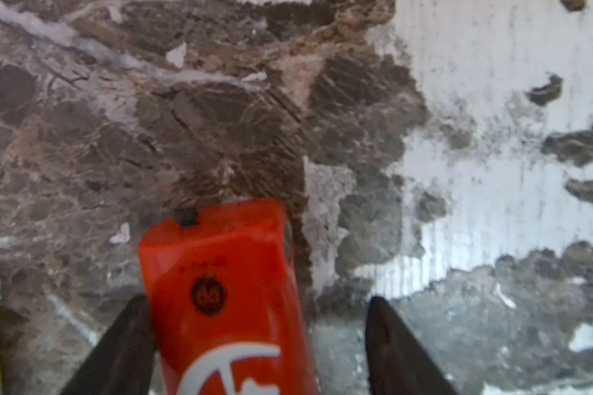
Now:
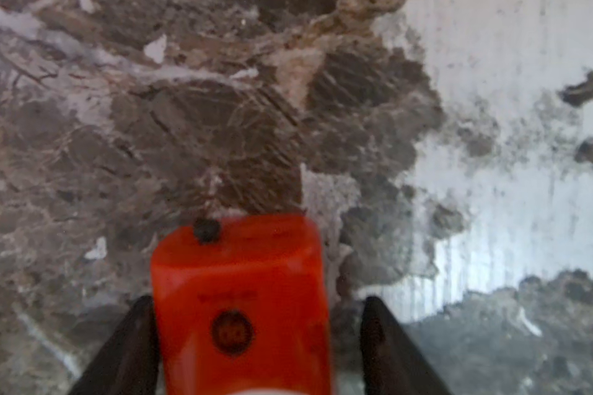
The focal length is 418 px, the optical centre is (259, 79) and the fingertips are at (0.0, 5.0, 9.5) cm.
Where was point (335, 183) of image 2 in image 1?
[334, 173]
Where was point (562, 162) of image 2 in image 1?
[531, 154]
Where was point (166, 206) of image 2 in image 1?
[184, 194]
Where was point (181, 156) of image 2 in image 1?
[198, 150]
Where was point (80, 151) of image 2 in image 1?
[108, 145]
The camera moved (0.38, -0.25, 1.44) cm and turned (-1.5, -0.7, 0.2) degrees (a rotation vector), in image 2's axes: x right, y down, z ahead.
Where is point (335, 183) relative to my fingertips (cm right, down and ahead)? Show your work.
Match in image 1: (334, 173)
Lens distortion: small
Corrected for the turn = (334, 173) rotated by (1.5, 0.7, -0.2) degrees = (339, 161)
Shift in y = 161 − 183 = -22 px
Pixels from centre = 161 − 79 = 82 px
Depth = (focal length × move down − pixels from centre × move ahead) / shift = (418 × (-0.25) − 82 × 1.44) / (-22) = (-104.5 − 118.08) / (-22) = -222.58 / (-22) = 10.1 cm
Right of the camera = (x − centre x) × depth / focal length = (335 − 259) × 10.1 / 418 = 1.8 cm
Down from the camera = (y − centre y) × depth / focal length = (183 − 79) × 10.1 / 418 = 2.5 cm
Offset = (right, down, depth) − fingertips = (1.8, 2.5, 10.1) − (0.0, 5.0, 9.5) = (1.8, -2.5, 0.6) cm
Between the fingers? no
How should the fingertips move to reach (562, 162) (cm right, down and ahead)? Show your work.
Match in image 1: (531, 154)
Lens distortion: small
Corrected for the turn = (531, 154) rotated by (1.5, 0.7, -0.2) degrees = (537, 142)
Shift in x = 537 − 562 = -25 px
Pixels from centre = 537 − 259 = 278 px
Depth = (focal length × move right − pixels from centre × move ahead) / shift = (418 × 0.38 − 278 × 1.44) / (-25) = (158.84 − 400.32) / (-25) = -241.48 / (-25) = 9.7 cm
Right of the camera = (x − centre x) × depth / focal length = (562 − 259) × 9.7 / 418 = 7.0 cm
Down from the camera = (y − centre y) × depth / focal length = (162 − 79) × 9.7 / 418 = 1.9 cm
Offset = (right, down, depth) − fingertips = (7.0, 1.9, 9.7) − (0.0, 5.0, 9.5) = (7.0, -3.1, 0.2) cm
Between the fingers? no
